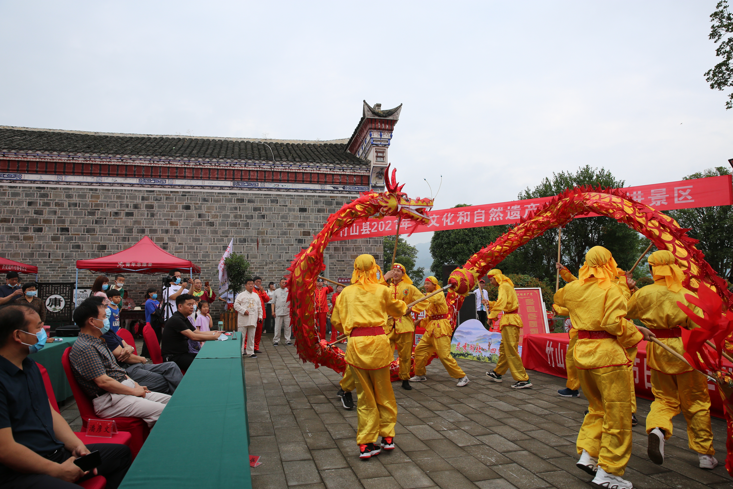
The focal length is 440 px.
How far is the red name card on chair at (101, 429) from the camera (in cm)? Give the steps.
Edges: (87, 427), (117, 429)
Physical size ≈ 20.9 cm
Apparent size = √((117 − 87)² + (429 − 427)²) = 30 px
Depth = focal length × physical size / apparent size = 440 × 20.9 / 30 = 306.5 cm
